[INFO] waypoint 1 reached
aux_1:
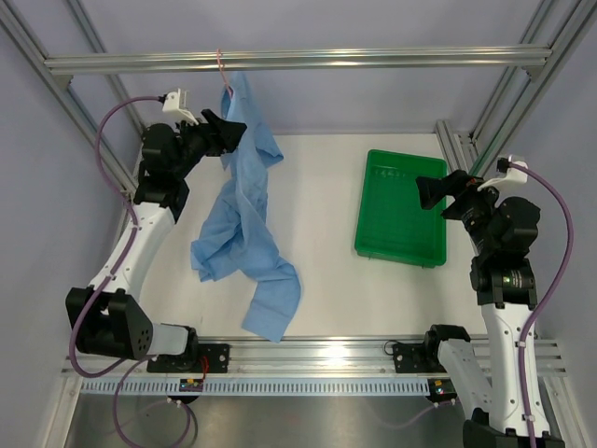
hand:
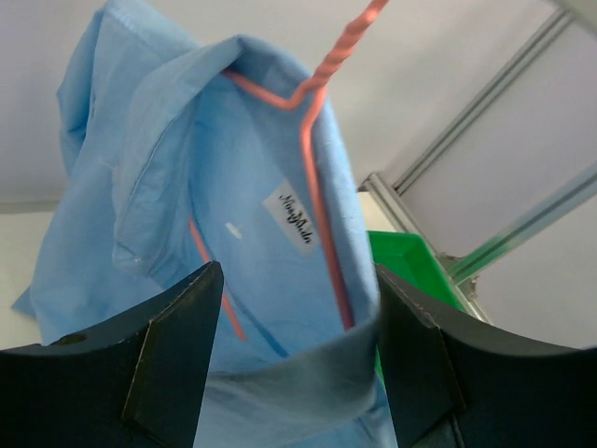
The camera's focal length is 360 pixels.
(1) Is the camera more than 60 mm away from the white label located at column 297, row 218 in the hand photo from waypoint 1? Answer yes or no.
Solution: yes
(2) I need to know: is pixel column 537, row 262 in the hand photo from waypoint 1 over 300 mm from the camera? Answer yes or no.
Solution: yes
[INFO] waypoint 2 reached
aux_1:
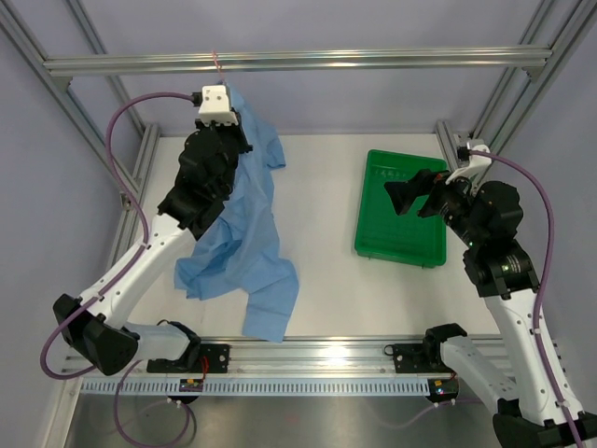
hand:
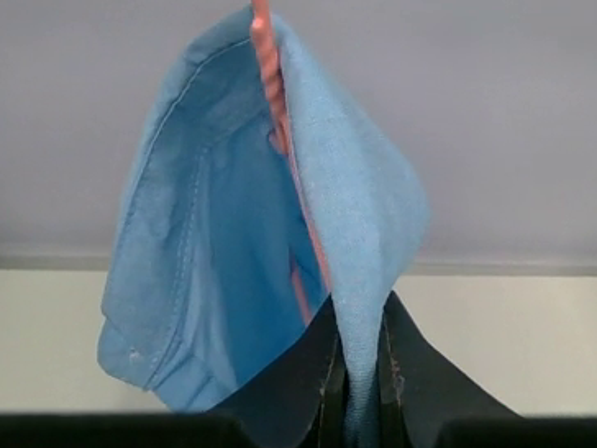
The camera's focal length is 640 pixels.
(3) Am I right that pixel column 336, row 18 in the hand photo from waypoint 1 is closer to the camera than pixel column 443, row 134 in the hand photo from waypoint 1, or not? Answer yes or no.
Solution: yes
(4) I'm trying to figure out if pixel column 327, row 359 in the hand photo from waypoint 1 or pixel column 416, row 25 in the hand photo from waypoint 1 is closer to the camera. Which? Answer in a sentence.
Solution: Pixel column 327, row 359 in the hand photo from waypoint 1 is closer to the camera.
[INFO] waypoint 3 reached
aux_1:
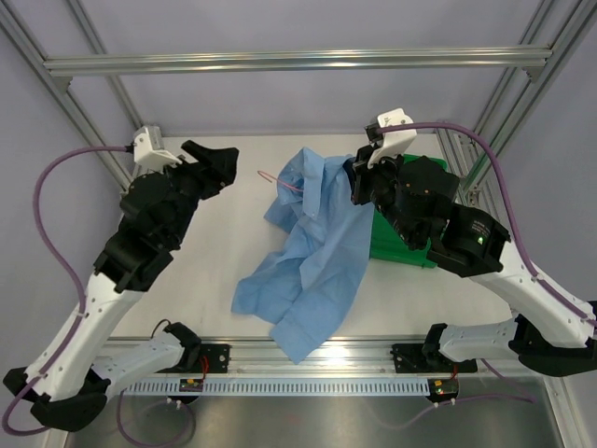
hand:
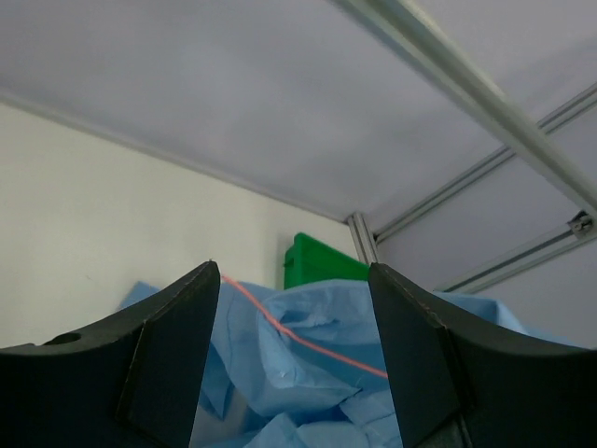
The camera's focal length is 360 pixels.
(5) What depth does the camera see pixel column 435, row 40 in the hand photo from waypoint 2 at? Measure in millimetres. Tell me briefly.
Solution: Estimated at 508 mm.
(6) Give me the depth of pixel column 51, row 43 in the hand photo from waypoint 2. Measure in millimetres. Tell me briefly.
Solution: 529 mm or so.
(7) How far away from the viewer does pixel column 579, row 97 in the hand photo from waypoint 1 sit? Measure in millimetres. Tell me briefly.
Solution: Estimated at 681 mm.
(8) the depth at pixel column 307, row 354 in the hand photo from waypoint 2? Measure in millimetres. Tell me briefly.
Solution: Depth: 104 mm.
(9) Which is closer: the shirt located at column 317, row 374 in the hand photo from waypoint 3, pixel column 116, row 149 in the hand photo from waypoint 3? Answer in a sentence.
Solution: The shirt located at column 317, row 374 in the hand photo from waypoint 3 is in front.
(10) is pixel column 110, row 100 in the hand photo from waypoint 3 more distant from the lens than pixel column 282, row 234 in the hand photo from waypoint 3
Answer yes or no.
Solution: no
